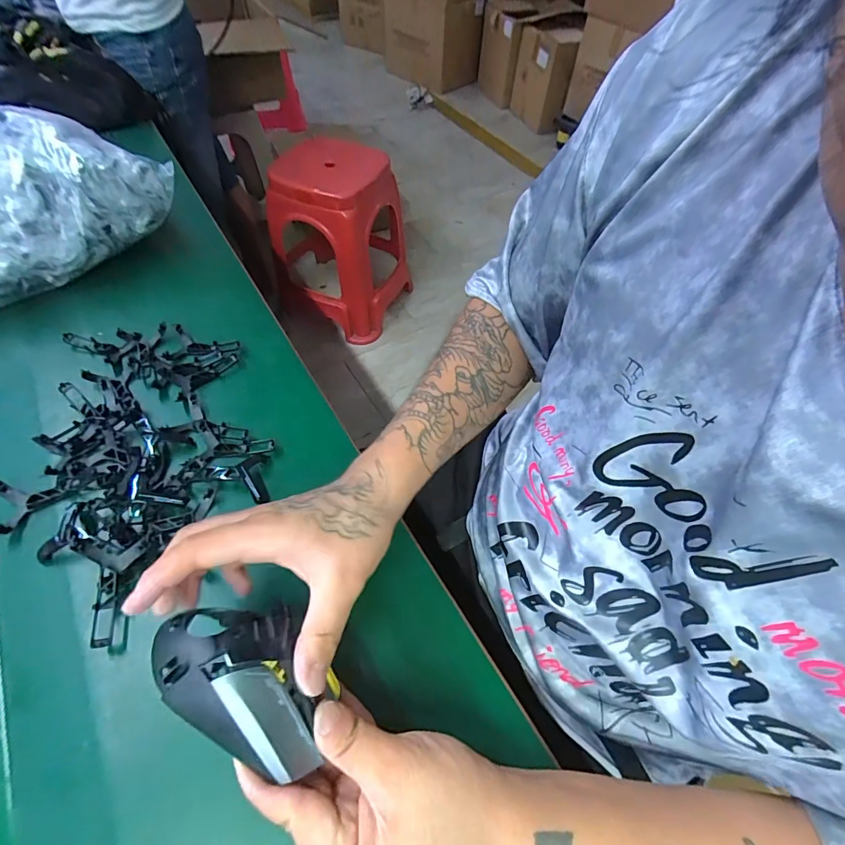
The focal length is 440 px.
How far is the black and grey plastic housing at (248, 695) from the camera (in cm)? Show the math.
Edges: (278, 606), (278, 785)
Real size ~ 10.4 cm
Apparent size = 785 - 606 = 179 px
Distance = focal length * real size / apparent size = 440 * 10.4 / 179 = 25.6 cm
